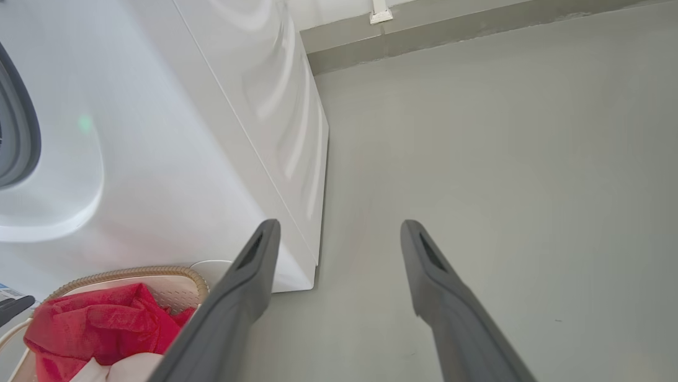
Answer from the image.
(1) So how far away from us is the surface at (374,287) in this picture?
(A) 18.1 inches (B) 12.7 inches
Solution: A
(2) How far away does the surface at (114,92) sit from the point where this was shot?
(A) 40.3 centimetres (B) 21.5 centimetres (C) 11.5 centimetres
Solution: B
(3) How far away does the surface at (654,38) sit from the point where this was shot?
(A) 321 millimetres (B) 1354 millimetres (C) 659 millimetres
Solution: C
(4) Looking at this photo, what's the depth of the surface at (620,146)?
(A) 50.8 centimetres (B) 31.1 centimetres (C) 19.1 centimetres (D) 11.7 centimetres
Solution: A
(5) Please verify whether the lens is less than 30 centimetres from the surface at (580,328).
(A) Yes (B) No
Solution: B
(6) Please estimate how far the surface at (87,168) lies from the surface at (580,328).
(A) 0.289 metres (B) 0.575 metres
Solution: B
